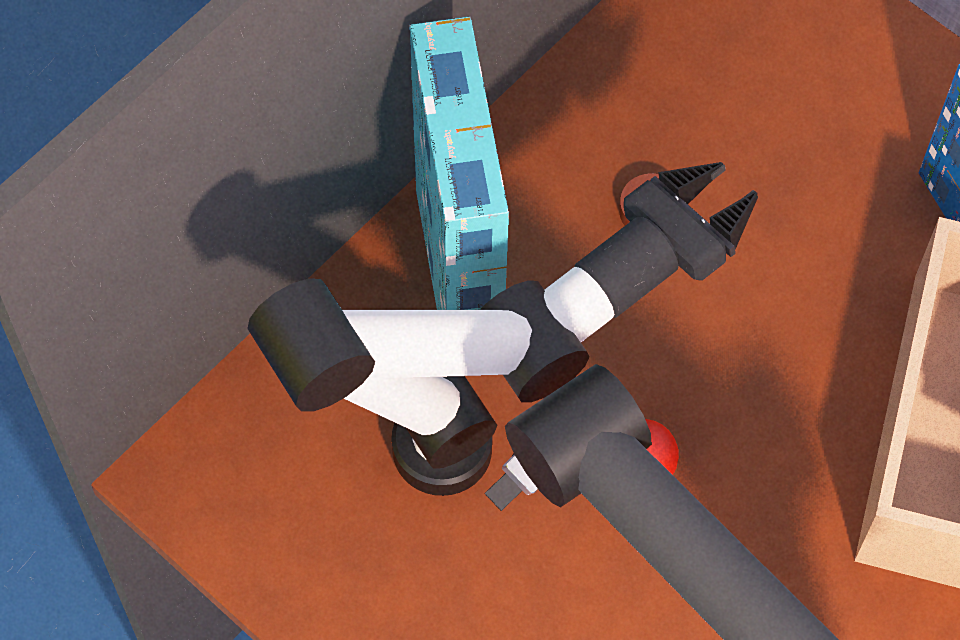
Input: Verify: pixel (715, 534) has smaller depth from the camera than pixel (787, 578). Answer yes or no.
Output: yes
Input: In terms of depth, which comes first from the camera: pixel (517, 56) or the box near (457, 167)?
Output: the box near (457, 167)
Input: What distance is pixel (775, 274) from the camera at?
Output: around 2.20 metres
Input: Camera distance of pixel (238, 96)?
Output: around 1.83 metres
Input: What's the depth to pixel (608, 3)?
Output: around 2.33 metres
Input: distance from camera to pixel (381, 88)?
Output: around 2.04 metres
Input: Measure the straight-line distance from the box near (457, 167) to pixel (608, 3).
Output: around 0.49 metres
